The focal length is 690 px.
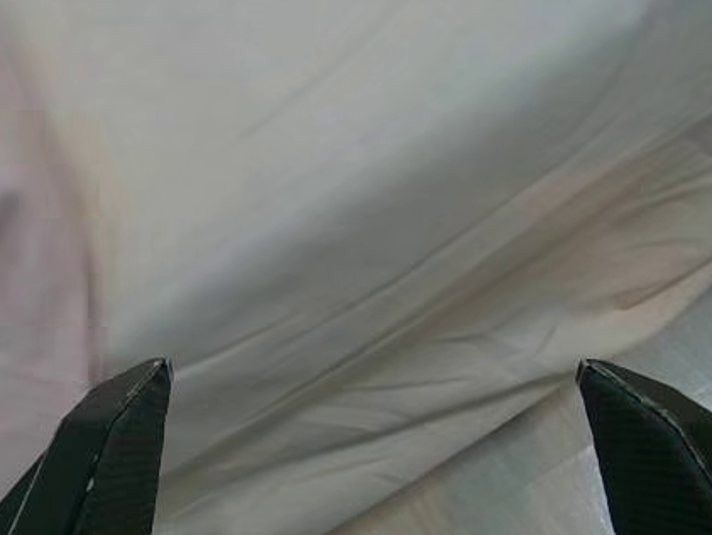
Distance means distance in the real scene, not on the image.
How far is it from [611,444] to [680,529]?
21mm

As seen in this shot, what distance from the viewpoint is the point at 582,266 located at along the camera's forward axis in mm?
323

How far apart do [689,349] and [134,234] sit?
0.511 m

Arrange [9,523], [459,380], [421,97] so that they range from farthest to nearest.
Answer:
[459,380]
[421,97]
[9,523]

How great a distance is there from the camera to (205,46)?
0.774ft

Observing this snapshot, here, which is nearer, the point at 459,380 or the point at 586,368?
the point at 586,368

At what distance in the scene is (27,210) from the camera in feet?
0.708

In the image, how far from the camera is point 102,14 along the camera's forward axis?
25.3 cm

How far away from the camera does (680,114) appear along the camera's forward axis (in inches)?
10.22

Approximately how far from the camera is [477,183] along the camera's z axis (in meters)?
0.237

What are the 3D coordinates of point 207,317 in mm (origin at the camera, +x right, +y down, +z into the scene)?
(-47, 16, 214)

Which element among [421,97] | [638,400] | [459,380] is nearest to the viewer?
[638,400]

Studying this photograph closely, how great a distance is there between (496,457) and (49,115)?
0.462 meters

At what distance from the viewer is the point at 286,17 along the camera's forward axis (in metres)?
0.235

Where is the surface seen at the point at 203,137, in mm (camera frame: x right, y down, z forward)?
(-49, -42, 221)

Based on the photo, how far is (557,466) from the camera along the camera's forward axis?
1.858 feet

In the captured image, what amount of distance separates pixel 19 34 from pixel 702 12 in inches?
9.53

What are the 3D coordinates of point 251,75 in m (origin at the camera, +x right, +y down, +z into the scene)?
(-0.035, -0.063, 0.227)

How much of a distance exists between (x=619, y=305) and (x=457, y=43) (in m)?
0.210

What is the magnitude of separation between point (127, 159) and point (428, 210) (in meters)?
0.101

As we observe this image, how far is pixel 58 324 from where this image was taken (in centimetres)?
20.4

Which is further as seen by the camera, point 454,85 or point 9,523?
point 454,85

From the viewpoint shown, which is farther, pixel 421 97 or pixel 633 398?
pixel 421 97
